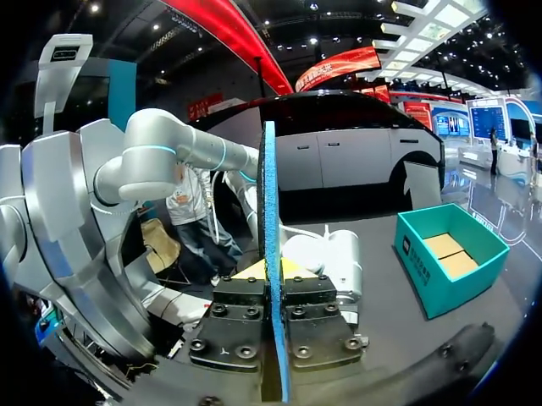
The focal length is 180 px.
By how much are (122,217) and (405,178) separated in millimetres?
2960

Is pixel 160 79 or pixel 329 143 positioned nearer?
pixel 329 143

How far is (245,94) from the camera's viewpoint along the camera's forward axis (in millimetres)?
4237

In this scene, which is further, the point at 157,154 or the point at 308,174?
the point at 308,174

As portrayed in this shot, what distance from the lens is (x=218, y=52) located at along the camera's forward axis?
3686 mm

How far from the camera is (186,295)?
767 millimetres

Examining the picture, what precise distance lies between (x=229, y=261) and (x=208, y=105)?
4308 millimetres

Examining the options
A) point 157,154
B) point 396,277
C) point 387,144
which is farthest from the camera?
point 387,144

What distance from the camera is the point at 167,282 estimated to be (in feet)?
5.021

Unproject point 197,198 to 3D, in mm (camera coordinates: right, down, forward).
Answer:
(-657, 27, 1439)

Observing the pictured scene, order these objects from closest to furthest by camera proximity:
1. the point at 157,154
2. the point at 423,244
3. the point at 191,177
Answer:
the point at 157,154
the point at 423,244
the point at 191,177

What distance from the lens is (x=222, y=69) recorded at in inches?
154.82

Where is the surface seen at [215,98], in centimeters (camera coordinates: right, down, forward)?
(-162.0, -264.4, 422.7)

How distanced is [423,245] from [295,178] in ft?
7.376

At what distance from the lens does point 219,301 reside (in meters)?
0.076

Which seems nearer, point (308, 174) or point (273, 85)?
point (308, 174)

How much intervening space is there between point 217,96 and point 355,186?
13.669 feet

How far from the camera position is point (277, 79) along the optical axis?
4.148 meters

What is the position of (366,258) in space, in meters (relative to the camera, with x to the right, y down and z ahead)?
(0.328, 0.228, 0.558)

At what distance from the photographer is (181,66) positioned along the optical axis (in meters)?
3.703

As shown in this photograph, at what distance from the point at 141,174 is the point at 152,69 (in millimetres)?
5255

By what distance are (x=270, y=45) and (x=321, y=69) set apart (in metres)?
1.663

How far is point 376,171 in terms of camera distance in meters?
2.234
